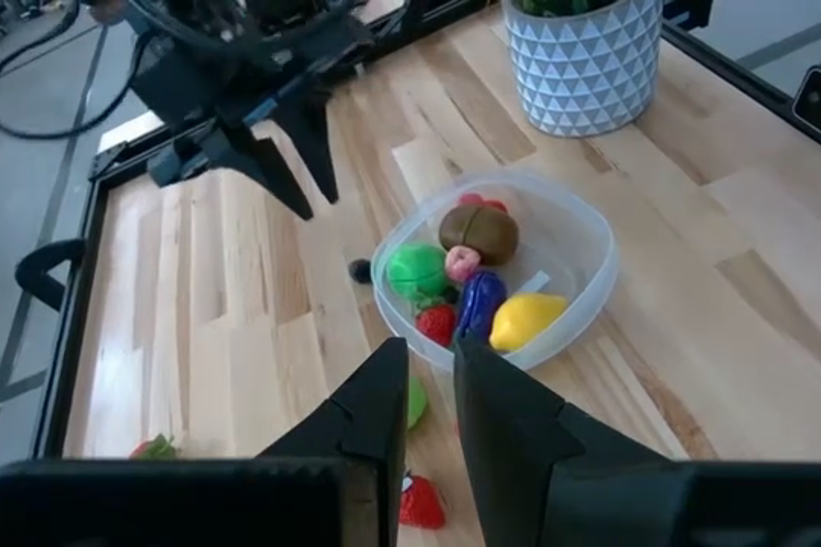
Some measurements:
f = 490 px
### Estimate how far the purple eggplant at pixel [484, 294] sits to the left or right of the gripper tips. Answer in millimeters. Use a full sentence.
In the left-right direction, the purple eggplant at pixel [484, 294] is displaced from the claw by 56 millimeters right.

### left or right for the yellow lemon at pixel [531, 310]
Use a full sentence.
The yellow lemon at pixel [531, 310] lies to the gripper's right.

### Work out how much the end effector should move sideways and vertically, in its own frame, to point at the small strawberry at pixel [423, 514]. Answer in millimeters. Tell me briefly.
Go 8 millimeters right and 194 millimeters down.

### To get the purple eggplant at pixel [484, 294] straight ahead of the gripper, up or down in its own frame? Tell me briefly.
It's down in the gripper's frame.

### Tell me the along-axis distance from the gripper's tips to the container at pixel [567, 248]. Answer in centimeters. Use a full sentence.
Counting only the direction the gripper points, the container at pixel [567, 248] is ahead of the jaw tips by 30.2 centimeters.

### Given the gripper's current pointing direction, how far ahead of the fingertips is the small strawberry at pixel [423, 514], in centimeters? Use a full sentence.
For the fingertips to be even with the small strawberry at pixel [423, 514], the arm must advance 14.7 centimeters.

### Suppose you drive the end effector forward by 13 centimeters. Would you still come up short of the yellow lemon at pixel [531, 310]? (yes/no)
Yes.

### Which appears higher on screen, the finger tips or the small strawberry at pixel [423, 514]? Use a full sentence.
In the picture, the finger tips appear higher than the small strawberry at pixel [423, 514].

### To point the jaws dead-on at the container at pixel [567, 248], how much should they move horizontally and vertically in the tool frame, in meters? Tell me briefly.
The gripper should go 0.135 meters right and 0.062 meters down.

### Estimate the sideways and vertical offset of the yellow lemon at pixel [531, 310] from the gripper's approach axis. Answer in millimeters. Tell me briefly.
Shift 81 millimeters right and 78 millimeters down.

